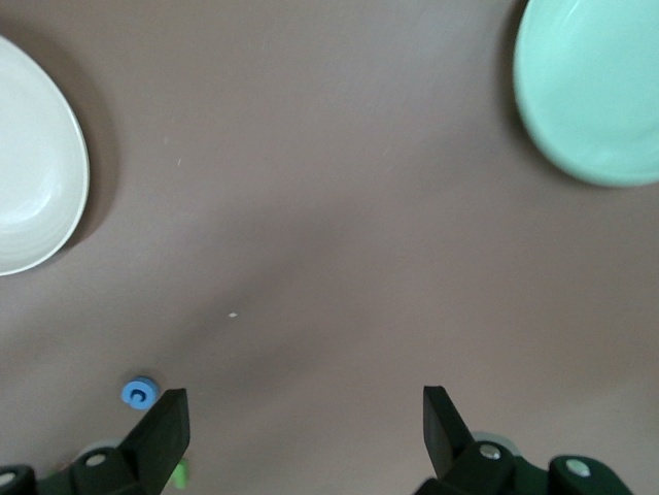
[request] The mint plate at (597, 93), left of the hand or right of it?
[reply] Right
[request] Move the end effector until it points at the cream-beige plate at (32, 174) — how far in each direction, sideways and vertical? Use cm. No need to be exact.
[reply] 24 centimetres to the left; 10 centimetres up
[request] how far do I still have to push forward to be even with the mint plate at (597, 93)
Use cm. No need to be exact.
[reply] Around 17 centimetres
[request] How much further along its pointing direction must the tool tip go to reach the level of the cream-beige plate at (32, 174)? Use cm. No need to be exact.
[reply] Around 18 centimetres
[request] How far above or below the gripper's pointing line is the mint plate at (597, 93) in the wrist camera image? Use cm. No need to be exact.
[reply] 17 centimetres up
